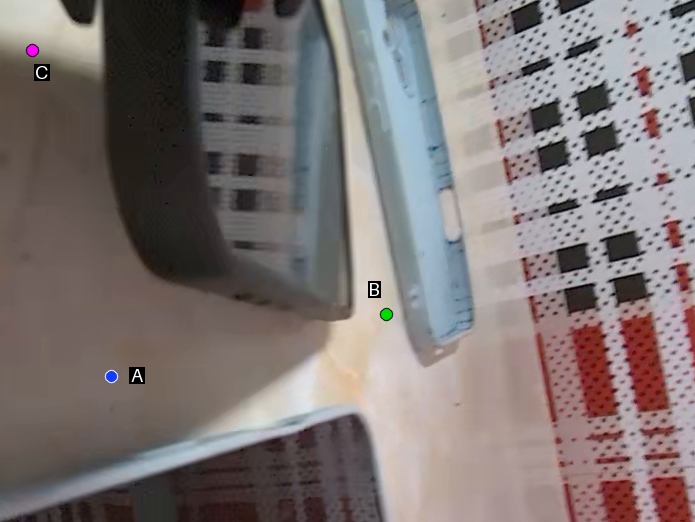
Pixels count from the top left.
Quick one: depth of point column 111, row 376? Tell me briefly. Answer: Estimated at 11.2 cm.
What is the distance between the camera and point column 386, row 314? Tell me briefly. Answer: Around 25.5 cm.
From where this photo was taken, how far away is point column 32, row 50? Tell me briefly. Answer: Maybe 11.3 cm.
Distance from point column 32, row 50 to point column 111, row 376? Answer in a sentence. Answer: It comes to 5.5 cm.
